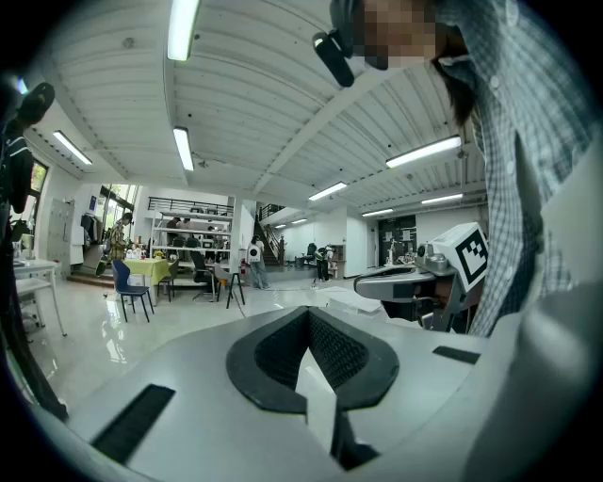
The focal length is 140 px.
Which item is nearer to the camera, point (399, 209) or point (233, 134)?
point (233, 134)

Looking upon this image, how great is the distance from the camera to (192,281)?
110.04 inches

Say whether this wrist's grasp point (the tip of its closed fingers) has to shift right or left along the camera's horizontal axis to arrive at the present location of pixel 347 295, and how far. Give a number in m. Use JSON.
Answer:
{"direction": "right", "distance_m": 0.621}

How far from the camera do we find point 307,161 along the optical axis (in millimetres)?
2667

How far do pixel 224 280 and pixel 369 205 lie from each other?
5306 mm

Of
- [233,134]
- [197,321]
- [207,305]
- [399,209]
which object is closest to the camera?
[197,321]

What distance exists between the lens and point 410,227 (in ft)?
16.474

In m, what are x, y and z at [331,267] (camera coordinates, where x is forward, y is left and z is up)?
(5.154, -0.975, -1.007)

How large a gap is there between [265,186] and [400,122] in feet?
11.410

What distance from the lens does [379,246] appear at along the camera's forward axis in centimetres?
587.9

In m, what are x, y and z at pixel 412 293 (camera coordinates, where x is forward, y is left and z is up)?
(0.149, -0.135, -0.066)

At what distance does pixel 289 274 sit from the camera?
4.807 meters

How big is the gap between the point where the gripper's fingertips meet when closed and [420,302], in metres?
0.149

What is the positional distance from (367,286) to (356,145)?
2695 mm

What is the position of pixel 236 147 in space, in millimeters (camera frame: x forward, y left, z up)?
(2138, 1226, 1671)

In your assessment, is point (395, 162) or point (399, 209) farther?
point (399, 209)

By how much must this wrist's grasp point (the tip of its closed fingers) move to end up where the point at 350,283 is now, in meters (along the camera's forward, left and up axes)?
(4.263, -1.481, -1.344)

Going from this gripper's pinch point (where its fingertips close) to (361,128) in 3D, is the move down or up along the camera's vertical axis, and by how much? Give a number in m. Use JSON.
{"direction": "up", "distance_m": 1.729}

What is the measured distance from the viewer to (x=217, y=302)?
2.329 m

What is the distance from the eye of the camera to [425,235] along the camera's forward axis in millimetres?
4681

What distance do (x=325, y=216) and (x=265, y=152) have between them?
3.866 meters

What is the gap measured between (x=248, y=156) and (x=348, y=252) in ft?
14.328

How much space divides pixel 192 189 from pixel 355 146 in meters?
4.111

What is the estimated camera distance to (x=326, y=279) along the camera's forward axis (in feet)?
15.041

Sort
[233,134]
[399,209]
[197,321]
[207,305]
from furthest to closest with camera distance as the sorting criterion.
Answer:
[399,209] > [207,305] > [233,134] > [197,321]

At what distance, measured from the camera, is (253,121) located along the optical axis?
1628mm

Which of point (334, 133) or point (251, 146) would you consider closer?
point (334, 133)
